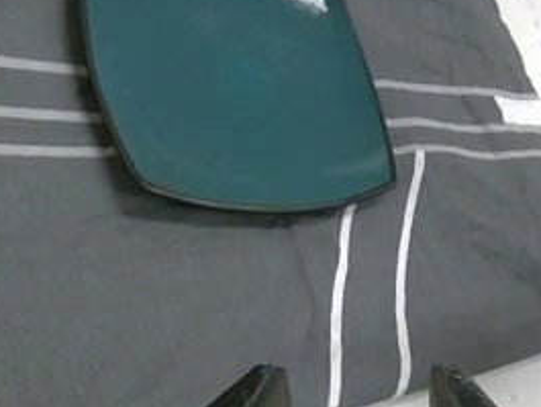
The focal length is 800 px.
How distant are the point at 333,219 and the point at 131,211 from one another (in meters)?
0.12

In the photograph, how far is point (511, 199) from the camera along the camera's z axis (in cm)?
56.5

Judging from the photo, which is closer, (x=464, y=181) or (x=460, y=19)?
(x=464, y=181)

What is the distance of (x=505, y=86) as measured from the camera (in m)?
0.62

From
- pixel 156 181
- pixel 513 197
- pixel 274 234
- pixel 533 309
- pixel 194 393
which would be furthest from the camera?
pixel 513 197

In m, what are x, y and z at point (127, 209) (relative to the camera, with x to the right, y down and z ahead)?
(-0.072, 0.004, 0.429)

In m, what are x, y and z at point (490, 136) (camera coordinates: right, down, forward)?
(0.163, -0.050, 0.584)

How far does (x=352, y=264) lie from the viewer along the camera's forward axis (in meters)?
0.48

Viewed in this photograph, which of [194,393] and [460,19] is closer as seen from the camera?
[194,393]

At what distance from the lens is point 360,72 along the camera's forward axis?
538 millimetres

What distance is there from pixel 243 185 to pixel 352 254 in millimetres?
80

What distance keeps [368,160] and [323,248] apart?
6.8 cm

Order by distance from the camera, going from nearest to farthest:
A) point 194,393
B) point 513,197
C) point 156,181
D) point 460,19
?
point 194,393 < point 156,181 < point 513,197 < point 460,19

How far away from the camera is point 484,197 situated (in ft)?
1.81

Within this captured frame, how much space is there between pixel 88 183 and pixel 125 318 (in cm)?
7.3

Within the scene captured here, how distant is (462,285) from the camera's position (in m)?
0.51

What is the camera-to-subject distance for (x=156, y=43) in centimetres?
47.4

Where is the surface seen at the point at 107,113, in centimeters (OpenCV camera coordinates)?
(-8.3, -4.5, 43.7)

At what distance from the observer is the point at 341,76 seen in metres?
0.53

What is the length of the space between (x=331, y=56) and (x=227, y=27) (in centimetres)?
7.2

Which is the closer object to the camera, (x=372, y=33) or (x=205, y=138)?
(x=205, y=138)

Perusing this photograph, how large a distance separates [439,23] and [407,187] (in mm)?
158

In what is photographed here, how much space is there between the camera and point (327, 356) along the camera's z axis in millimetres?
438
